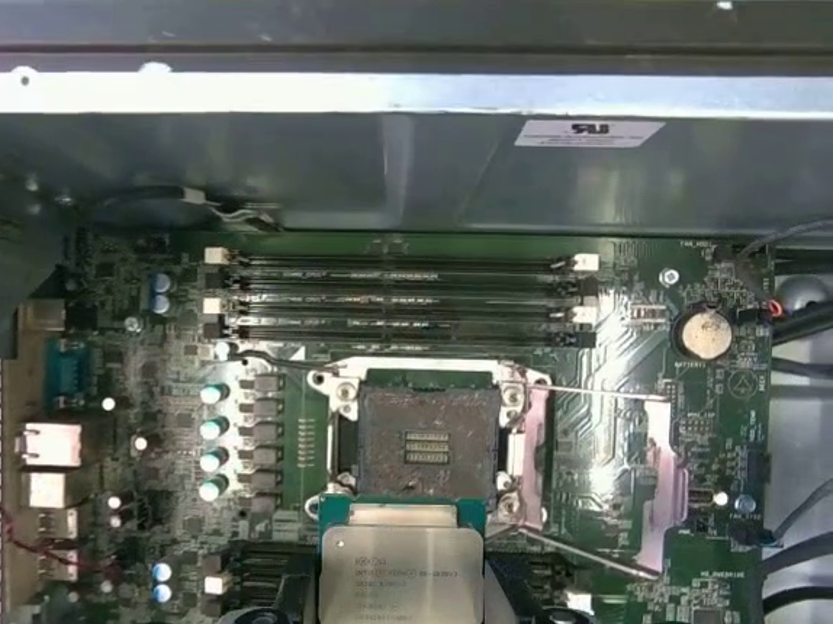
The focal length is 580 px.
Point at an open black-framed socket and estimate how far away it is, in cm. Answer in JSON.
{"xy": [420, 440], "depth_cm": 24.4}
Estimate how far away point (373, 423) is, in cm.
24.5
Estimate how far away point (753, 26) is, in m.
0.092
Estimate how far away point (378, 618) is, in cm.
15.0
